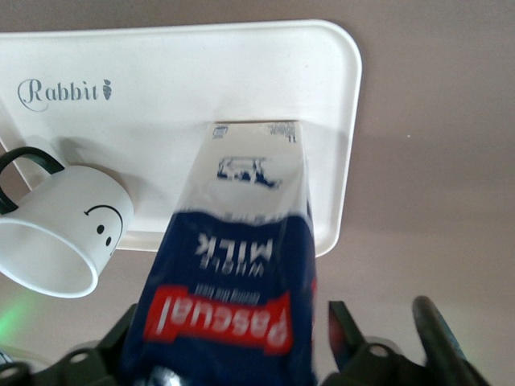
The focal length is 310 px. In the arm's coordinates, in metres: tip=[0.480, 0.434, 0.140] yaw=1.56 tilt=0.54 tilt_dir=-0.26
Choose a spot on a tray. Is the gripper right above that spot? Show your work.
Tray: at (122, 102)
Spot straight below the gripper: (268, 168)
Gap right in the picture ≈ -0.120 m
Gap up in the picture ≈ 0.056 m
Picture right, in the arm's axes = (cos(yaw), sin(yaw)) = (cos(1.56), sin(1.56)) = (0.011, 1.000)
Picture up, in the arm's axes = (-sin(yaw), cos(yaw)) = (-1.000, 0.011)
Move = gap right · picture right + gap up · picture up = -0.120 · (0.011, 1.000) + 0.056 · (-1.000, 0.011) = (-0.057, -0.119) m
New position = tip + move = (0.480, 0.434) + (-0.057, -0.119) = (0.423, 0.315) m
Distance to move = √((-0.057)² + (-0.119)²) = 0.132 m
Lined up (within 0.02 m)? 0.132 ≥ 0.02, so no
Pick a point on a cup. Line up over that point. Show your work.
Cup: at (61, 233)
Spot straight below the gripper: (268, 168)
Gap right in the picture ≈ -0.144 m
Gap up in the picture ≈ -0.014 m
Picture right, in the arm's axes = (cos(yaw), sin(yaw)) = (cos(1.56), sin(1.56)) = (0.011, 1.000)
Picture up, in the arm's axes = (-sin(yaw), cos(yaw)) = (-1.000, 0.011)
Move = gap right · picture right + gap up · picture up = -0.144 · (0.011, 1.000) + (-0.014) · (-1.000, 0.011) = (0.012, -0.144) m
New position = tip + move = (0.480, 0.434) + (0.012, -0.144) = (0.492, 0.290) m
Distance to move = √(0.012² + (-0.144)²) = 0.144 m
Lined up to begin with (within 0.02 m)? 0.144 ≥ 0.02, so no
